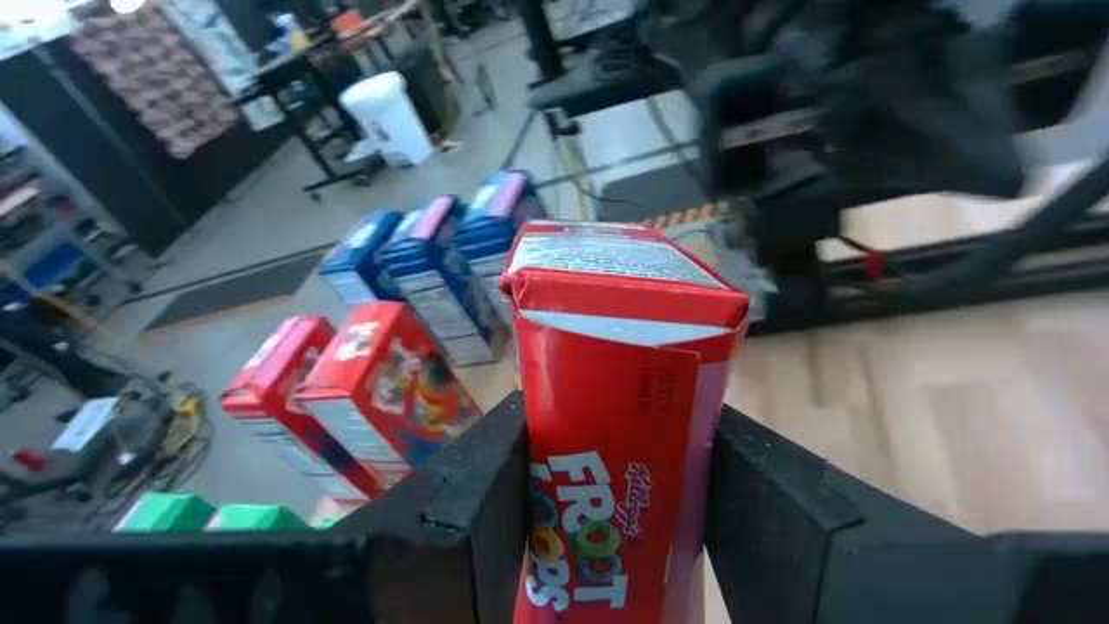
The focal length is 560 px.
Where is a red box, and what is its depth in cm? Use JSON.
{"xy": [383, 392], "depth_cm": 31.8}
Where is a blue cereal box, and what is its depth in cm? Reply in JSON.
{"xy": [421, 259], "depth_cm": 39.9}
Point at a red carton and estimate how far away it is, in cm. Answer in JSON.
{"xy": [629, 318], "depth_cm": 8.1}
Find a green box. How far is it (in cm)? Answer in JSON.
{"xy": [163, 512], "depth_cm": 27.8}
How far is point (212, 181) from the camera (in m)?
5.081
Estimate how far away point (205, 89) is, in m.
5.034
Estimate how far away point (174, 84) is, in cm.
481.2
